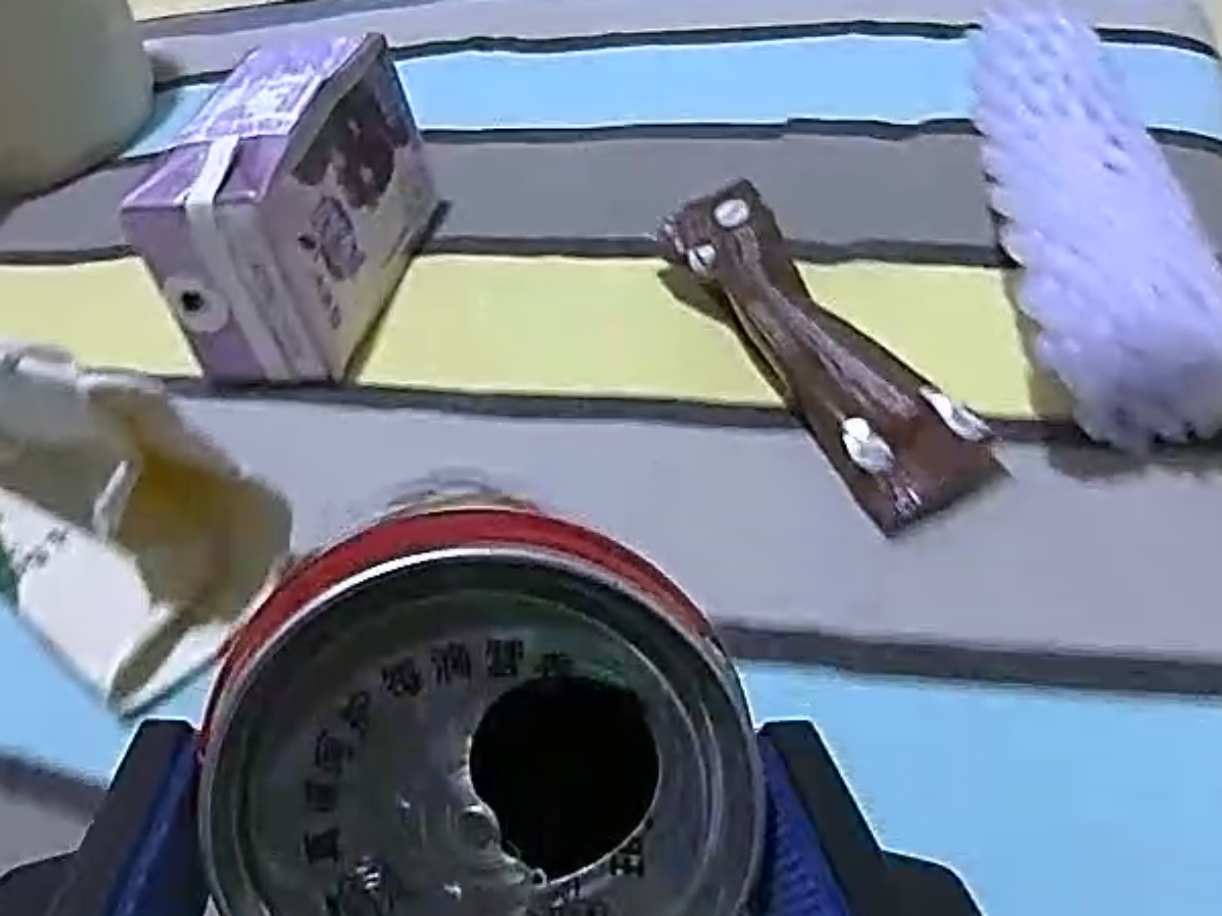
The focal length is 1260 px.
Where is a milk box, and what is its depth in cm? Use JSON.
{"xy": [282, 235], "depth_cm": 24.9}
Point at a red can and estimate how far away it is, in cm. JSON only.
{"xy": [486, 776], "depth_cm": 11.3}
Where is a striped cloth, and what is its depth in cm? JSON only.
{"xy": [1006, 786], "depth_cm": 16.2}
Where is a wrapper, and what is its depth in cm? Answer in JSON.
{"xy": [833, 358], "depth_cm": 22.5}
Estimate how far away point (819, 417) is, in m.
0.219
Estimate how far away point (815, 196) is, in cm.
27.6
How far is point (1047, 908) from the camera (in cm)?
14.7
